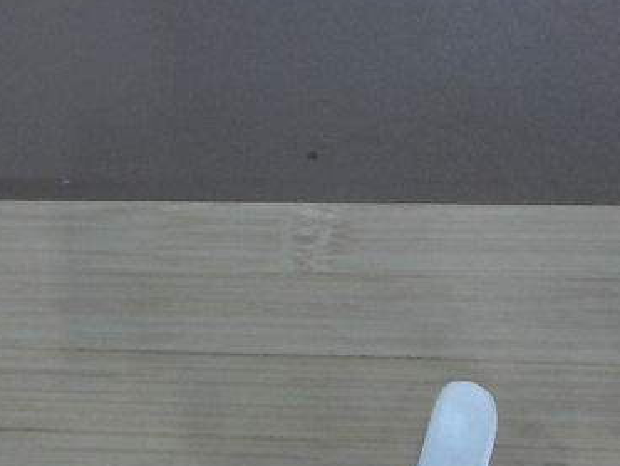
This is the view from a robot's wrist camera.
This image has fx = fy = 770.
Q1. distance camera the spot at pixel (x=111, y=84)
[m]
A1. 0.241 m

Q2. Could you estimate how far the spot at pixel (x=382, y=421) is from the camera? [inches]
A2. 8.3 in

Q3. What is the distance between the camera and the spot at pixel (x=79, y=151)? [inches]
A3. 9.5 in

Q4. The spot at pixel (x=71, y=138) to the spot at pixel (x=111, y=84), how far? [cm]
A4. 2.0 cm

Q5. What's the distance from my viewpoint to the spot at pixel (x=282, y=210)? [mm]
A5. 217 mm

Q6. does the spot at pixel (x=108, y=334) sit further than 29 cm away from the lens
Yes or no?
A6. No

